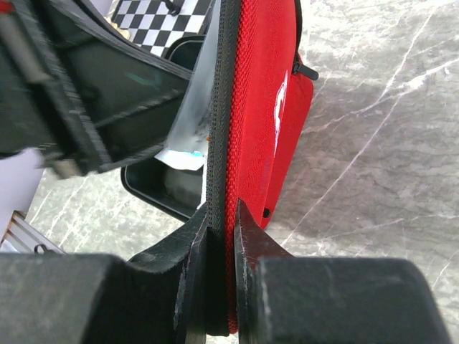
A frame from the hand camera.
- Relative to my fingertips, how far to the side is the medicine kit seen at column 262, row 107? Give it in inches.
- right by 0.7 inches
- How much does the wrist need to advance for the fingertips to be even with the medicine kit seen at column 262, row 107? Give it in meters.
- 0.034 meters
